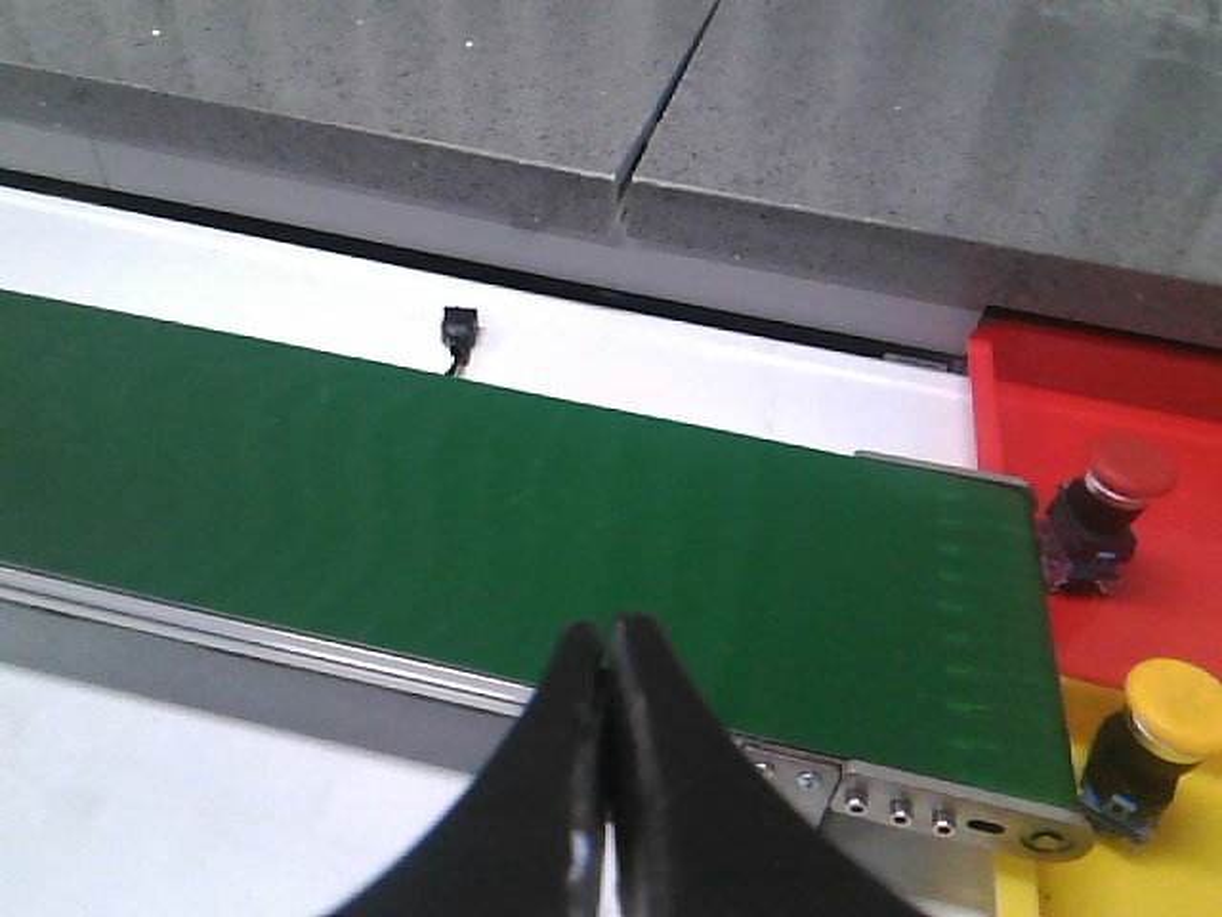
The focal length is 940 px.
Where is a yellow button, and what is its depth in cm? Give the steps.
Position in the image: (1173, 696)
Edges: (1173, 660), (1173, 761)
Span in pixels = 761 - 660 = 101 px
Real span ≈ 3.6 cm
Depth = focal length · real span / span in pixels = 940 · 3.6 / 101 = 33.5 cm
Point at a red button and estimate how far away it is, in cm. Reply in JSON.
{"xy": [1131, 467], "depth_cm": 41.2}
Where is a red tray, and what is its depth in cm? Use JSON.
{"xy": [1051, 386], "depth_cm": 56.8}
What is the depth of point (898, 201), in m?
0.540
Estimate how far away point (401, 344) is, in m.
0.565
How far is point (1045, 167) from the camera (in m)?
0.586
